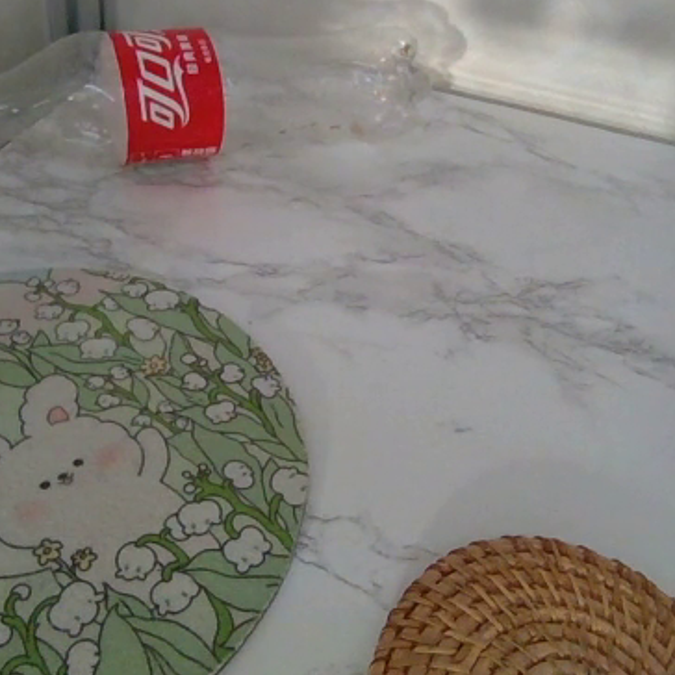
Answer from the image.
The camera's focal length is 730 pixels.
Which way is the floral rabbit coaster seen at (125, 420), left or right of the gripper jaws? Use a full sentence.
Relative to the end effector, the floral rabbit coaster seen at (125, 420) falls on the left.
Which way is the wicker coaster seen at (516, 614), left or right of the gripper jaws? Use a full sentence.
Relative to the end effector, the wicker coaster seen at (516, 614) falls on the right.
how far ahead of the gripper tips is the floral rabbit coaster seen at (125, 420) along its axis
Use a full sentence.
The remaining forward travel before the fingers are even with the floral rabbit coaster seen at (125, 420) is 10.9 cm.
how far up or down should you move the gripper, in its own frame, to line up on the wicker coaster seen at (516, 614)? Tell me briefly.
It's 11.4 cm down in the gripper's frame.
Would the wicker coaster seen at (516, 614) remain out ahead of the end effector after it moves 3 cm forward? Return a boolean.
true
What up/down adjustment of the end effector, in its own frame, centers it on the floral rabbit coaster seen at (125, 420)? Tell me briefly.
You'd move 9.3 cm down.
